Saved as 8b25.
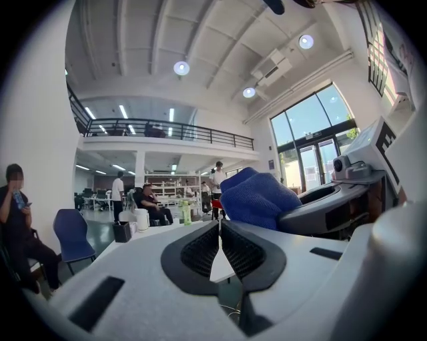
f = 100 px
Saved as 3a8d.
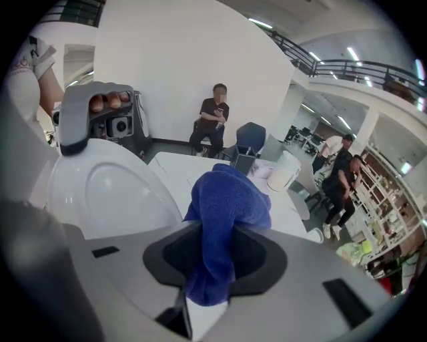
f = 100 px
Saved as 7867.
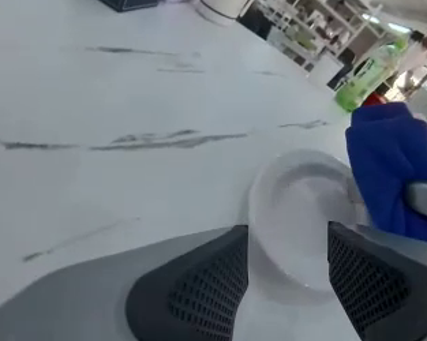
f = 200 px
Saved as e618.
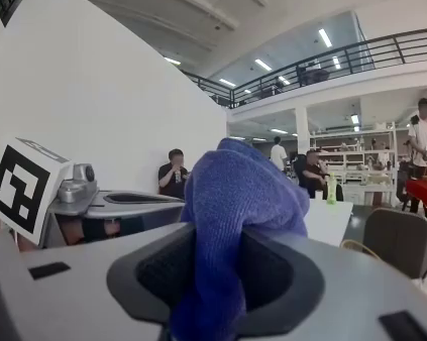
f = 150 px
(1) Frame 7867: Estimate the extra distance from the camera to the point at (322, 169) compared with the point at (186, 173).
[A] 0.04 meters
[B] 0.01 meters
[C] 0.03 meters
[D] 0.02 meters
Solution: [A]
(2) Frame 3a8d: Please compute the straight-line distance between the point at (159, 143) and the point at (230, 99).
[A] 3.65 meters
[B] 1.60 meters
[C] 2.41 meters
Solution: [B]
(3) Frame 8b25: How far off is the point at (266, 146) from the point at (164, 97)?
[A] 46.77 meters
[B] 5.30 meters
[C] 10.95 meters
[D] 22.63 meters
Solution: [B]
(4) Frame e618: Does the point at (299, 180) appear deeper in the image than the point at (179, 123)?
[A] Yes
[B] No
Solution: [A]
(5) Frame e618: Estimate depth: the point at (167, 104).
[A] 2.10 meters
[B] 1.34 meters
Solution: [A]
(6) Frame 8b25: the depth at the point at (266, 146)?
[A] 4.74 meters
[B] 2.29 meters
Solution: [A]
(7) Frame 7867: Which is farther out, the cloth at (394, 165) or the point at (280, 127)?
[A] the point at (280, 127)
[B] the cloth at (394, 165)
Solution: [A]
